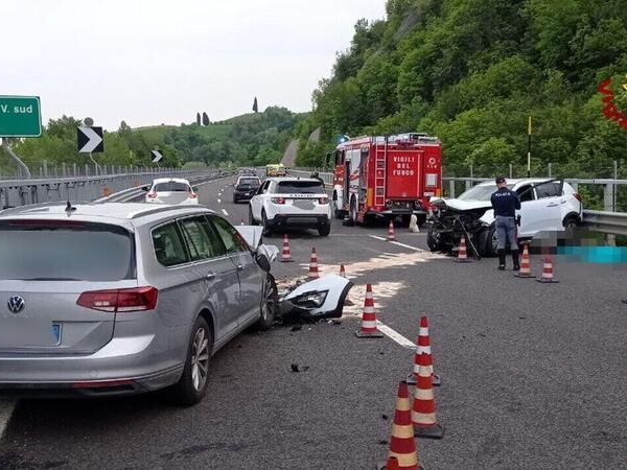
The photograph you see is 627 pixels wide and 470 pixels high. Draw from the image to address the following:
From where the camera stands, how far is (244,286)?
7128 millimetres

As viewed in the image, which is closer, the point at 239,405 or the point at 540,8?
the point at 239,405

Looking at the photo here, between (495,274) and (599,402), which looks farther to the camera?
(495,274)

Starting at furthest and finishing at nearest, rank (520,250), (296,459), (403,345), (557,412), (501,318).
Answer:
1. (520,250)
2. (501,318)
3. (403,345)
4. (557,412)
5. (296,459)

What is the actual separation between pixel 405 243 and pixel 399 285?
6.83m

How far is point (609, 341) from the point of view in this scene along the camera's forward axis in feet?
25.0

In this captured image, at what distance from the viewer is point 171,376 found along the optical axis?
5.23m

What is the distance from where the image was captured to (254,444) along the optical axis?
4803 millimetres

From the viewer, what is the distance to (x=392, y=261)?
48.3ft

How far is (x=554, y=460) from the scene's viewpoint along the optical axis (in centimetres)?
448

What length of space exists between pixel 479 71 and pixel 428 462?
203ft

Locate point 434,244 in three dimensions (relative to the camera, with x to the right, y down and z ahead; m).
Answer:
(2.60, 0.21, 16.23)

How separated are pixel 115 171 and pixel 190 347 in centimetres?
4207

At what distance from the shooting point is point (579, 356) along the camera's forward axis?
6.97 m

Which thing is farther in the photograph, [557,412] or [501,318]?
[501,318]

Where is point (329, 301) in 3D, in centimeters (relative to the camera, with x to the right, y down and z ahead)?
(19, 77, 876)

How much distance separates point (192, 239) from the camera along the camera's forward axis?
20.4 feet

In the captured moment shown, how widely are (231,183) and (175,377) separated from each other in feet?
247

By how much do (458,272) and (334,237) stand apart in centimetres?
734

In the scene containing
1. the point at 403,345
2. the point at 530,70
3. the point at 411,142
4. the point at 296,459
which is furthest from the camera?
the point at 530,70

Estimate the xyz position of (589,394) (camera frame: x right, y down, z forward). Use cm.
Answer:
(213, 123, 579)

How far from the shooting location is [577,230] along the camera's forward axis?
16.6 meters

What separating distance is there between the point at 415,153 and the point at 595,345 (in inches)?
610
